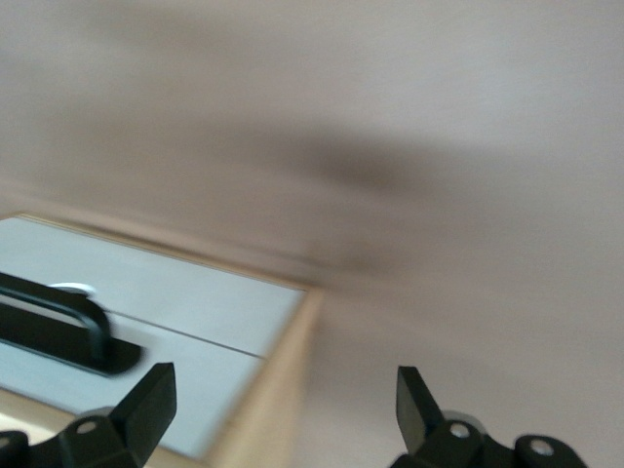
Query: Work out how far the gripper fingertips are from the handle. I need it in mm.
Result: 140
